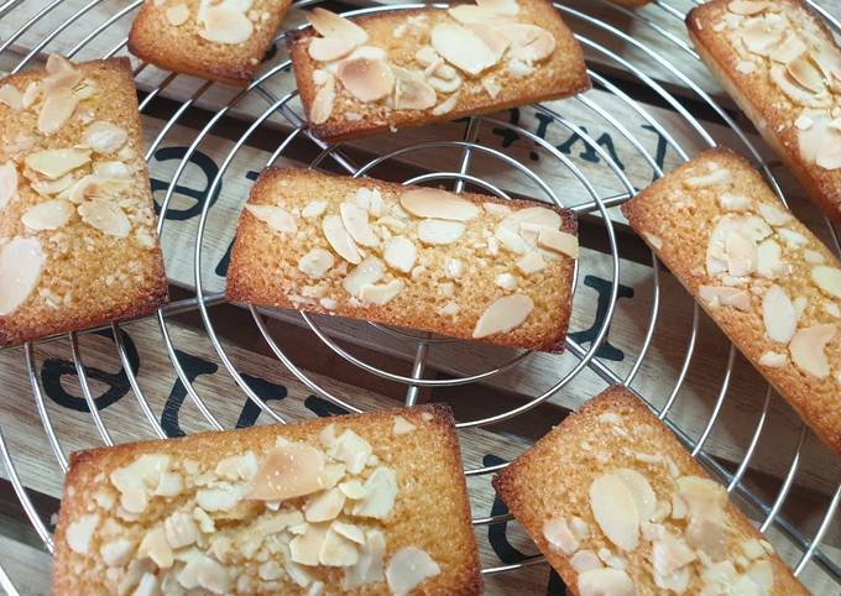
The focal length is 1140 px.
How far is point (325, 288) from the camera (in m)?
0.28
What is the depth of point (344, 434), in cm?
27.1
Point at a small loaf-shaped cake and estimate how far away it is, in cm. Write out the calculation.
Pixel: (407, 257)
Opposite edges: (236, 233), (570, 282)
Span in pixels = √((570 - 236)² + (282 - 233)²) = 338 px
True span ≈ 8.4 cm
Distance from the camera = focal length × true span / span in pixels = 1140 × 8.4 / 338 = 28.3 cm
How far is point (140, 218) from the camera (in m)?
0.29
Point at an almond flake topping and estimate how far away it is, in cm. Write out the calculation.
Pixel: (503, 315)
Opposite edges: (473, 334), (531, 299)
Span in pixels = √((531 - 473)² + (334 - 299)²) = 68 px
True span ≈ 1.7 cm
Distance from the camera = focal length × true span / span in pixels = 1140 × 1.7 / 68 = 28.5 cm
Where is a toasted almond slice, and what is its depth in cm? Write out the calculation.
Pixel: (438, 204)
Opposite edges: (400, 198), (479, 212)
Span in pixels = √((479 - 400)² + (212 - 198)²) = 80 px
True span ≈ 2.0 cm
Distance from the camera = focal length × true span / span in pixels = 1140 × 2.0 / 80 = 28.5 cm
